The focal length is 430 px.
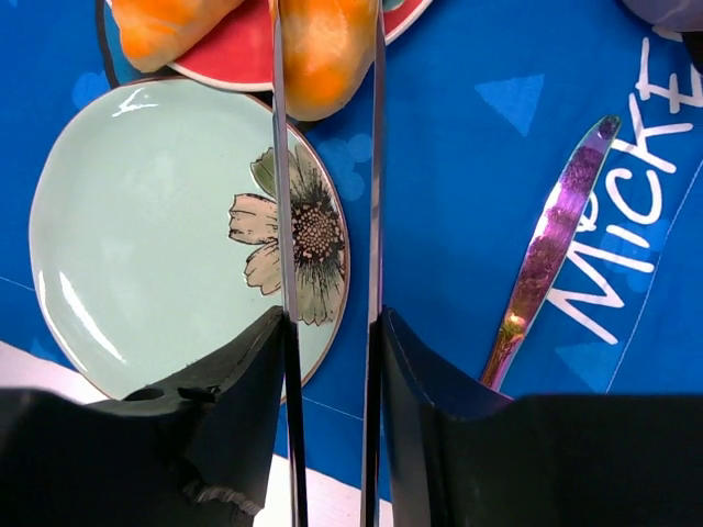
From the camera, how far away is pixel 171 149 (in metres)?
0.25

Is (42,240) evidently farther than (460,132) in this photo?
Yes

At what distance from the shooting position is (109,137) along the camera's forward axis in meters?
0.25

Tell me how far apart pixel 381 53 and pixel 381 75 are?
0.048 feet

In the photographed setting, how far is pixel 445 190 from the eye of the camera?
0.746 feet

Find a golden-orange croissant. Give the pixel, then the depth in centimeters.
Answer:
(327, 49), 17.6 centimeters

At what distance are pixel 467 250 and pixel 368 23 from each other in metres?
0.12

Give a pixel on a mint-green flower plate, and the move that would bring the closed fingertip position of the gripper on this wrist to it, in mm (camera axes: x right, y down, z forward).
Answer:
(144, 220), offset (-119, -47, 108)

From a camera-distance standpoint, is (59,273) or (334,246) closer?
(334,246)

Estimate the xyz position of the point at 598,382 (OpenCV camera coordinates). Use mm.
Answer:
(130, 59, 224)

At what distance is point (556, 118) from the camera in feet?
0.70

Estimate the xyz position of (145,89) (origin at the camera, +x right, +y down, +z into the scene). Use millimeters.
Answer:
(-113, -99, 233)

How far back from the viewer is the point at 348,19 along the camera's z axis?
17.3 cm

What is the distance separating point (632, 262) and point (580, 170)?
53 millimetres

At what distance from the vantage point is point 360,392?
0.820 feet

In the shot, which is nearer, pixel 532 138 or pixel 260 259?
pixel 532 138

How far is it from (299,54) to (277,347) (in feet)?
0.40

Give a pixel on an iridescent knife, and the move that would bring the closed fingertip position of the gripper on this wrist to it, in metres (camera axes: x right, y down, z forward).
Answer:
[549, 253], offset (0.109, -0.025, 0.072)

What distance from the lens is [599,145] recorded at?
8.30 inches

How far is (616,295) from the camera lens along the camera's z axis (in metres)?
0.22
